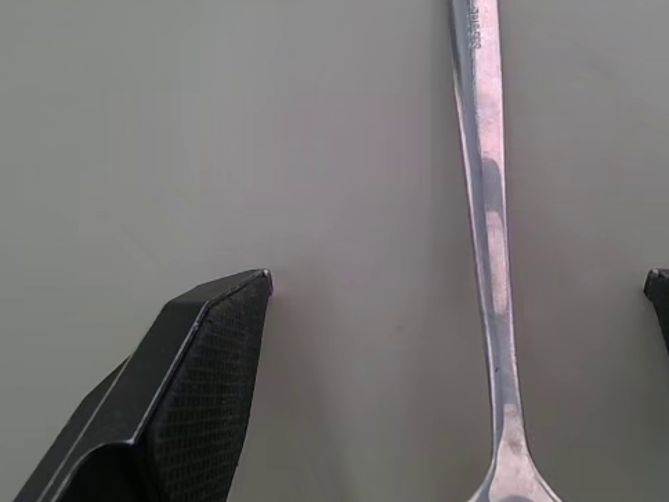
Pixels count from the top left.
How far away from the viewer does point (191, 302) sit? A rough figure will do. 8cm
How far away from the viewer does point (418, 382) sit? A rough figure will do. 10cm
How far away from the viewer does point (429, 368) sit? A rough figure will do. 10cm
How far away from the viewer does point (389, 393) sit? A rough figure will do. 10cm
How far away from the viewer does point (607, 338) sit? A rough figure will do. 10cm
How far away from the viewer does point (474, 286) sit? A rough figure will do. 10cm
